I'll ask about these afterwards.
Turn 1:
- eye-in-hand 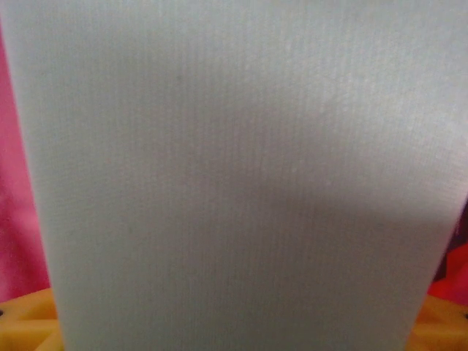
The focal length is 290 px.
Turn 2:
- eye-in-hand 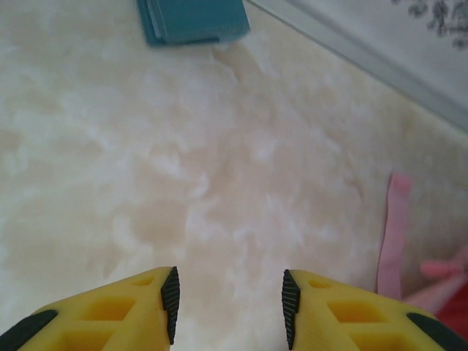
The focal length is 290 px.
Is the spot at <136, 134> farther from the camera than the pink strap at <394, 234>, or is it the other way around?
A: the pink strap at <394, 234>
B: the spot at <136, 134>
A
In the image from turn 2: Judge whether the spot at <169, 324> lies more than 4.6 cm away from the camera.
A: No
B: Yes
B
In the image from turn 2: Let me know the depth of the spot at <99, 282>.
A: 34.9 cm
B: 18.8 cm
B
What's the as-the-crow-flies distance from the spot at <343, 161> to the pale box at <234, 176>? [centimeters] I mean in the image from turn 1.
1.9 cm
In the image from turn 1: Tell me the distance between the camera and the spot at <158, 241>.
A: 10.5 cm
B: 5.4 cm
B
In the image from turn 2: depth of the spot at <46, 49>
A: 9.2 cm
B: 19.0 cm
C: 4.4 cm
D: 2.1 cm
B
